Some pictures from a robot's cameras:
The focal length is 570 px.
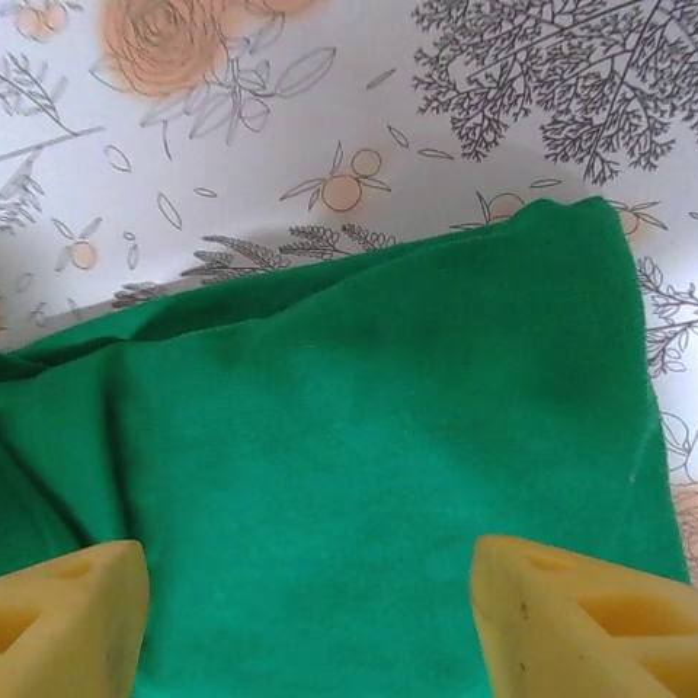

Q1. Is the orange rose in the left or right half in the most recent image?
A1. Left.

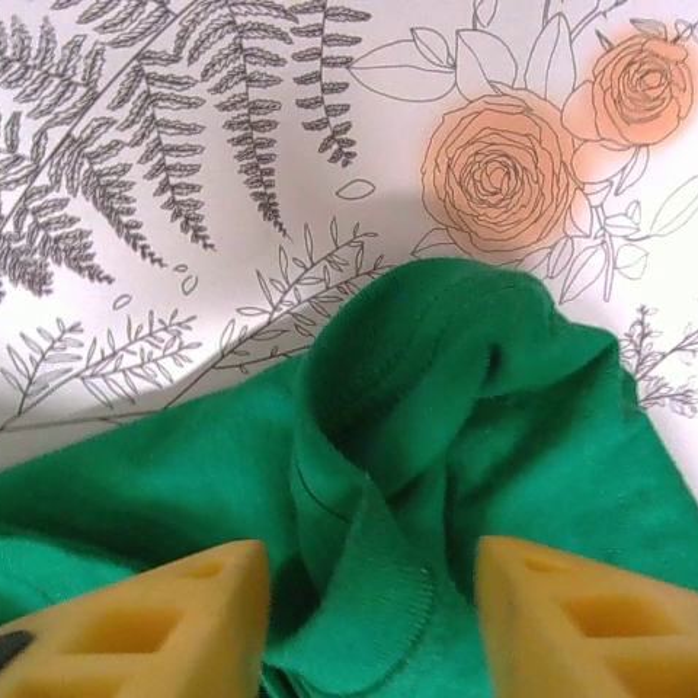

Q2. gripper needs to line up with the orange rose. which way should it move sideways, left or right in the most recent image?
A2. Right.

